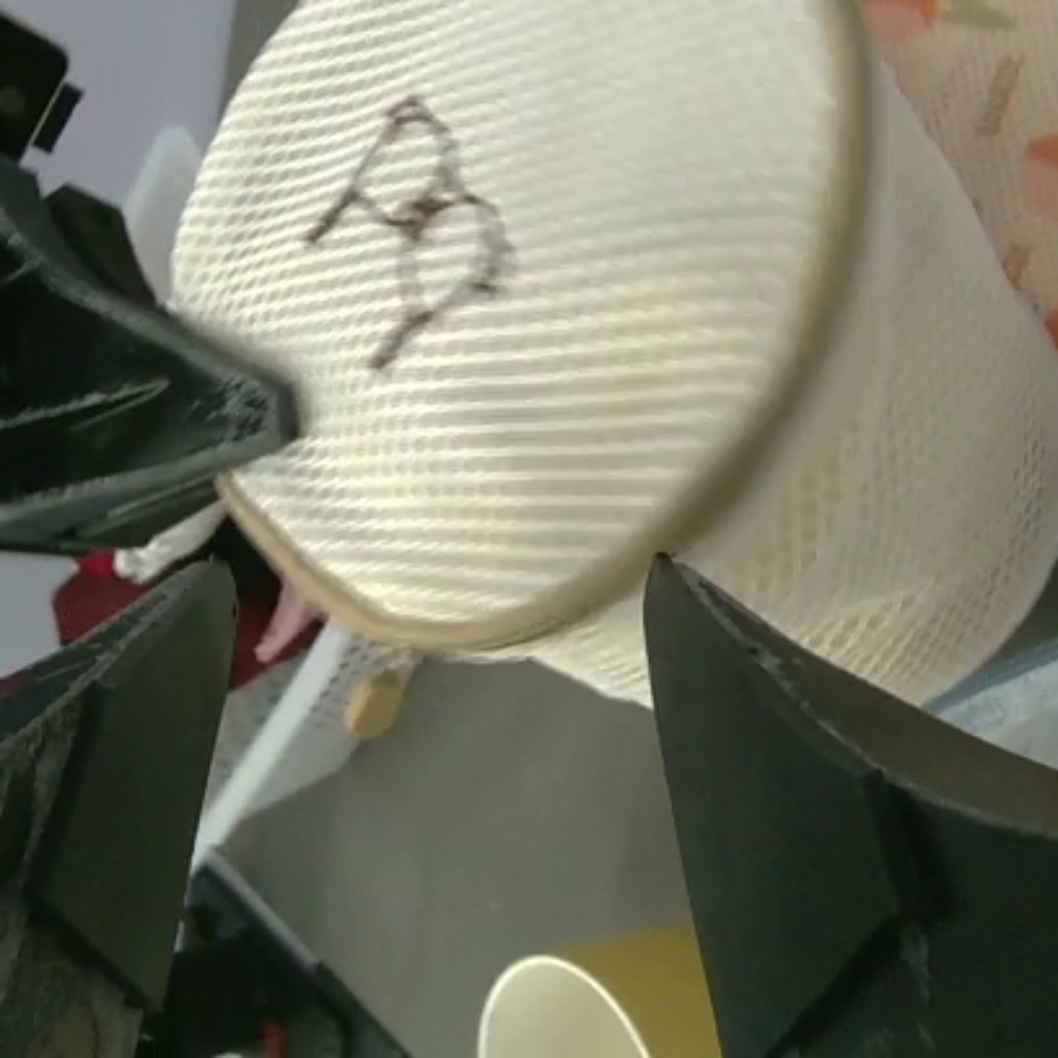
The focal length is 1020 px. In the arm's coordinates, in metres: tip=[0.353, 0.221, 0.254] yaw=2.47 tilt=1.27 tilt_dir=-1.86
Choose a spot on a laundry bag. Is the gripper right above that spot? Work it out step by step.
Laundry bag: at (595, 234)
Where the gripper would land: (602, 594)
Gap right in the picture: about 0.004 m
Gap up in the picture: about 0.063 m
Picture right, in the arm's axes = (cos(yaw), sin(yaw)) = (cos(2.47), sin(2.47)) = (-0.783, 0.622)
Picture up, in the arm's axes = (-sin(yaw), cos(yaw)) = (-0.622, -0.783)
Move = gap right * picture right + gap up * picture up = 0.004 * (-0.783, 0.622) + 0.063 * (-0.622, -0.783) = (-0.042, -0.047) m
Goal = tip + move = (0.353, 0.221) + (-0.042, -0.047) = (0.311, 0.174) m
Distance to move = sqrt((-0.042)^2 + (-0.047)^2) = 0.063 m
Lined up (within 0.02 m)? 0.063 >= 0.02, so no
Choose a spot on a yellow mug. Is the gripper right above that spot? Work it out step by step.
Yellow mug: at (628, 994)
Where the gripper would land: (602, 594)
Gap right in the picture: about -0.096 m (as if seen from straight overhead; perspective puts the point's pixel right of the landing spot)
Gap up in the picture: about -0.104 m
Picture right, in the arm's axes = (cos(yaw), sin(yaw)) = (cos(2.47), sin(2.47)) = (-0.783, 0.622)
Picture up, in the arm's axes = (-sin(yaw), cos(yaw)) = (-0.622, -0.783)
Move = gap right * picture right + gap up * picture up = -0.096 * (-0.783, 0.622) + (-0.104) * (-0.622, -0.783) = (0.140, 0.022) m
Goal = tip + move = (0.353, 0.221) + (0.140, 0.022) = (0.493, 0.243) m
Distance to move = sqrt(0.140^2 + 0.022^2) = 0.142 m
Lined up (within 0.02 m)? 0.142 >= 0.02, so no
